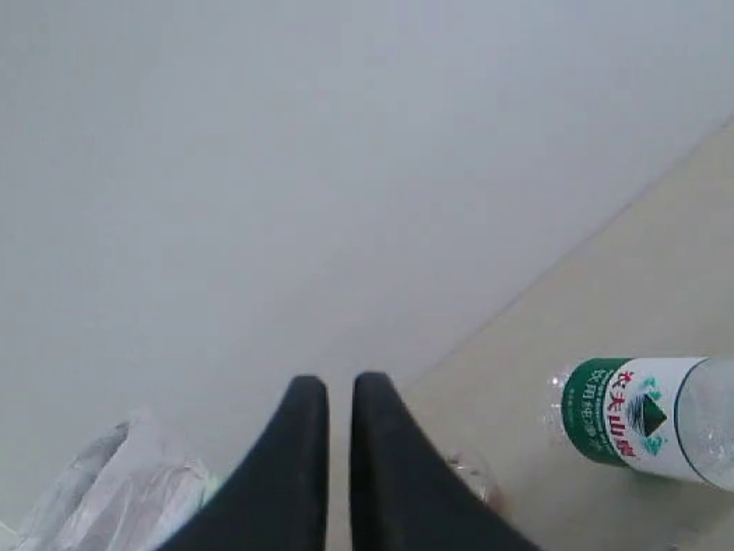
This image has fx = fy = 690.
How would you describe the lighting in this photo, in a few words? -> Dim and fairly even
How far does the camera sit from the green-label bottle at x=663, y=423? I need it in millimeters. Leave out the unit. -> 358
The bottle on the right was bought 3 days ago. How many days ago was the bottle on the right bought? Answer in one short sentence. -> It was bought 3 days ago.
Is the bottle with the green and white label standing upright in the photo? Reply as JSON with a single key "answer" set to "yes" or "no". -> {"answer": "no"}
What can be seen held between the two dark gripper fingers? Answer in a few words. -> Nothing visible
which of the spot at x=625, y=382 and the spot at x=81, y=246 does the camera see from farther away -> spot at x=81, y=246
